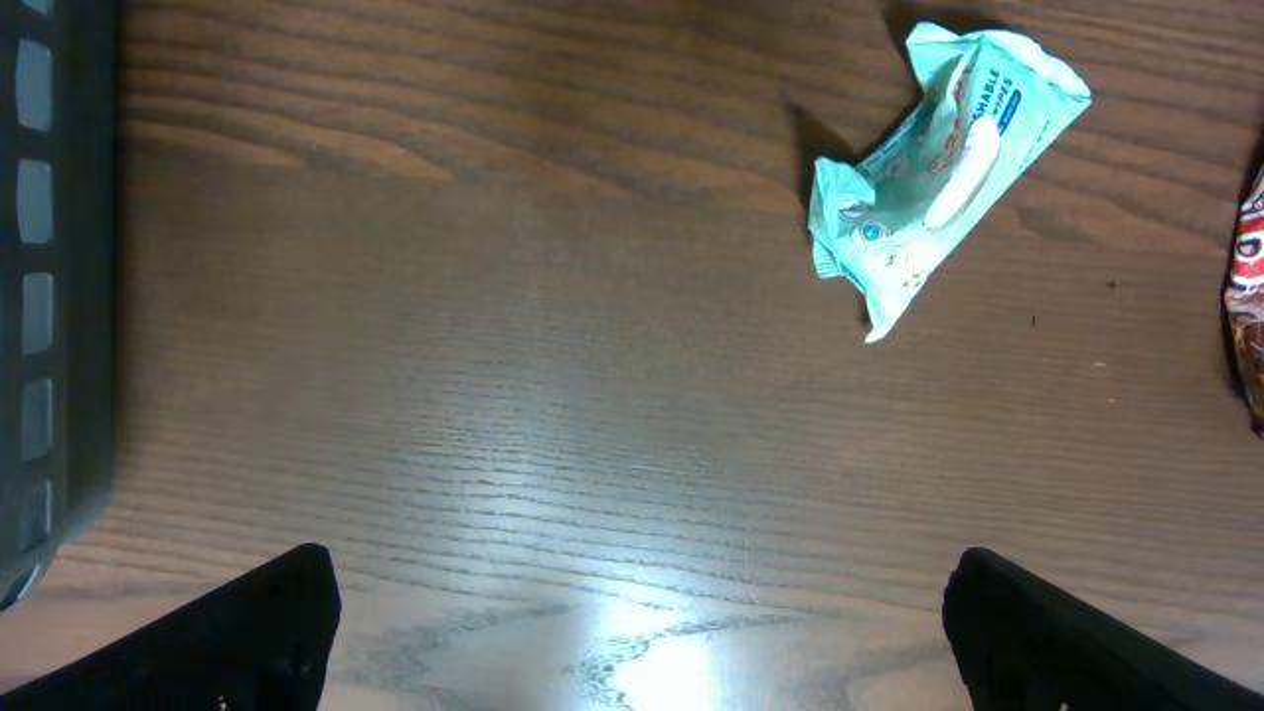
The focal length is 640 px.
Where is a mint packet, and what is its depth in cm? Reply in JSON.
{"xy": [897, 208], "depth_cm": 23.9}
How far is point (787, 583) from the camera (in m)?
0.29
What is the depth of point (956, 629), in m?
0.09
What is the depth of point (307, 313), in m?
0.27
